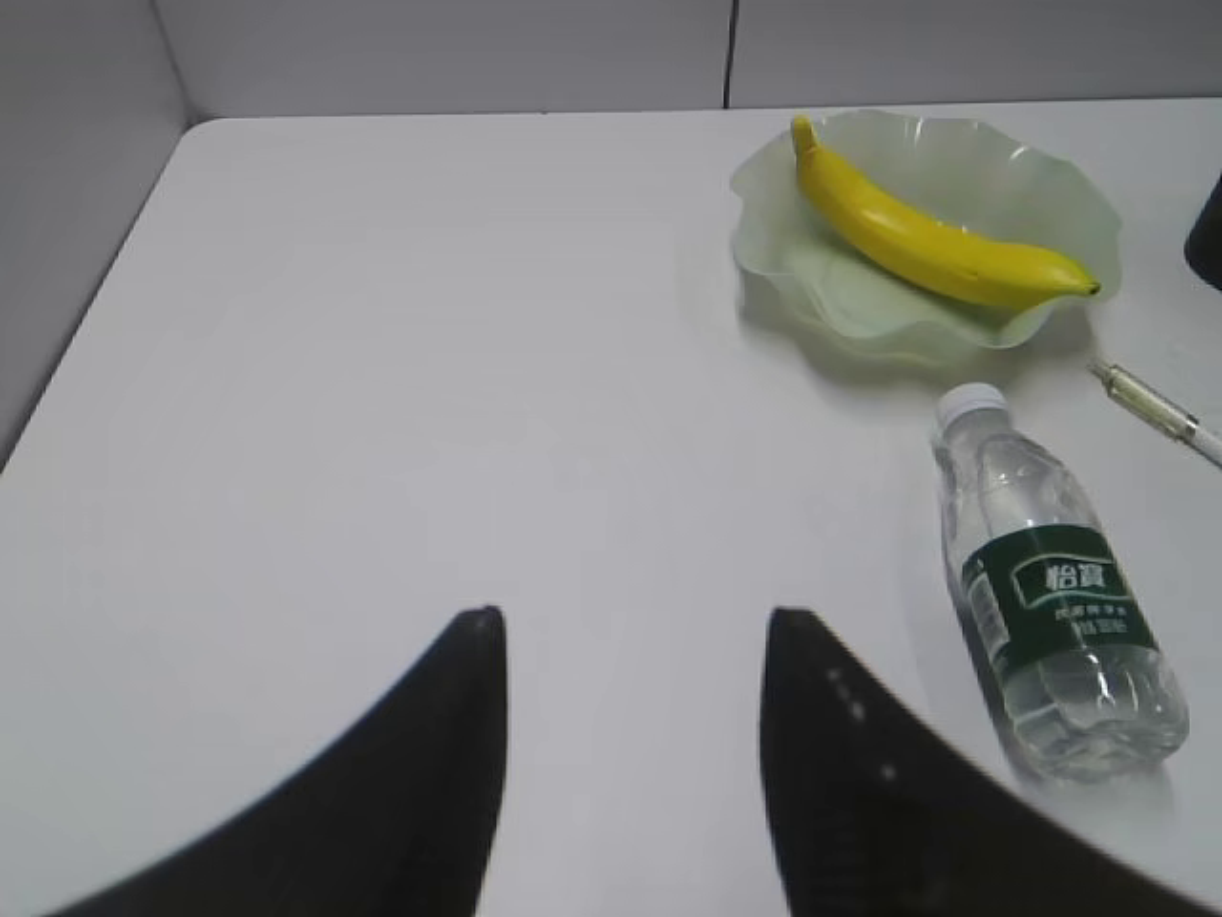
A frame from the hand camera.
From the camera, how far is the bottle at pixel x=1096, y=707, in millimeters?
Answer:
321 mm.
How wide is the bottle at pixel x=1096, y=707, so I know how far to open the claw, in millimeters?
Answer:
55 mm.
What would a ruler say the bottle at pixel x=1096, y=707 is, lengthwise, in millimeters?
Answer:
175 mm.
